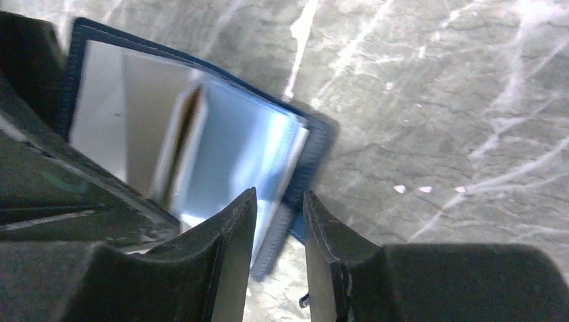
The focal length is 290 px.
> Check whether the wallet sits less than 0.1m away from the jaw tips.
yes
